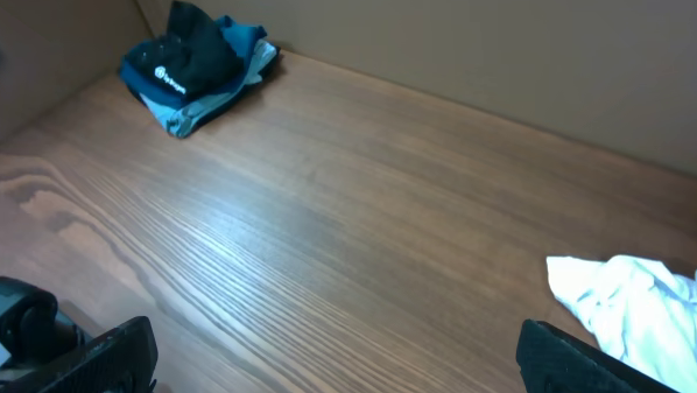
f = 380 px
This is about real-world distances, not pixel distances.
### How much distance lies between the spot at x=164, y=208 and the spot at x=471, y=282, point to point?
21 in

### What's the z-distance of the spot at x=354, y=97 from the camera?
33 in

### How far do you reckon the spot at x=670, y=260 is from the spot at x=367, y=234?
18 in

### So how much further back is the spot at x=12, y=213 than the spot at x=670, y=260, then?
5 in

